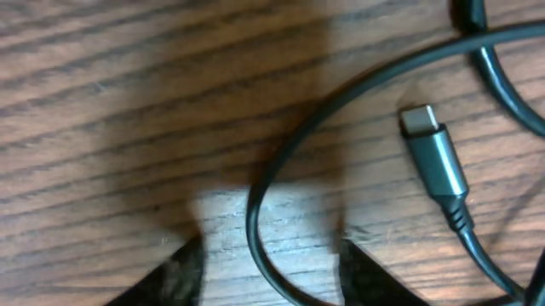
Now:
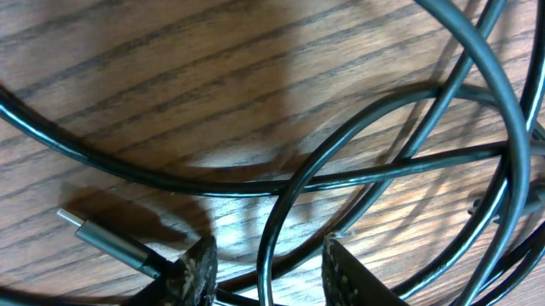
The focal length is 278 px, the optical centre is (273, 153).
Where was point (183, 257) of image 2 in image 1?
on the gripper
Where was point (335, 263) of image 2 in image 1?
on the gripper
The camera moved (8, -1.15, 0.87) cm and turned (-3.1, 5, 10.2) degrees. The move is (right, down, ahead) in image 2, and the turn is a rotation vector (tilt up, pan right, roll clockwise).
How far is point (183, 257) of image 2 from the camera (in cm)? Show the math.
In image 1: it moves with the camera, so can't triangulate
Estimated depth ≈ 7.5 cm
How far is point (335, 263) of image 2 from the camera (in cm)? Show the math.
In image 1: it moves with the camera, so can't triangulate
Estimated depth ≈ 7.7 cm
